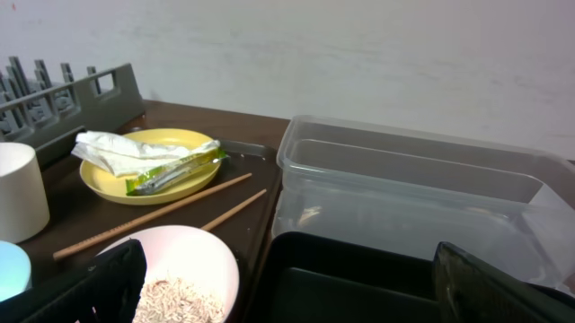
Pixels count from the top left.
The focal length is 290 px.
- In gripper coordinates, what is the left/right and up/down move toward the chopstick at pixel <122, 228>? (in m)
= left 0.176, down 0.125
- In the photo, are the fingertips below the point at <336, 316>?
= no
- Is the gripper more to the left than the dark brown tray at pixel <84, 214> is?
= no
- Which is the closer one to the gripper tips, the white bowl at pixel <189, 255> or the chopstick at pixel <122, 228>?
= white bowl
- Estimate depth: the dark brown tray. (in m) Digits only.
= 0.328
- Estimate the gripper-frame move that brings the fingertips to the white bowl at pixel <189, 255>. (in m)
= left 0.086, down 0.114, forward 0.129
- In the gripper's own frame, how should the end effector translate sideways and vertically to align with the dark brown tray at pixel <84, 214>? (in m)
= left 0.228, down 0.121
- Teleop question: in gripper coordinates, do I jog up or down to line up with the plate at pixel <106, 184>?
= down
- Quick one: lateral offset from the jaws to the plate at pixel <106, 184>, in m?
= left 0.233
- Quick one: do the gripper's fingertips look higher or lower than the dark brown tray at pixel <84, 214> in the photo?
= lower
